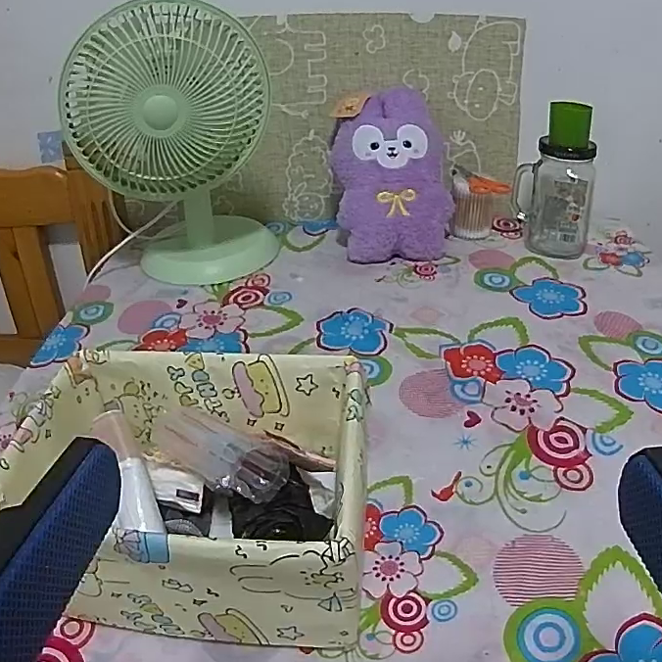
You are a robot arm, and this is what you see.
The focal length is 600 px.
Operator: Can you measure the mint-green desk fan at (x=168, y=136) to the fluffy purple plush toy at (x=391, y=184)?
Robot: 26.5 centimeters
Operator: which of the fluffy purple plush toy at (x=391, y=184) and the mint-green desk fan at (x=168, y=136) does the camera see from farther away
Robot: The fluffy purple plush toy
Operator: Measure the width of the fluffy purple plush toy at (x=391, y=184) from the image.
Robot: 13.3 centimeters
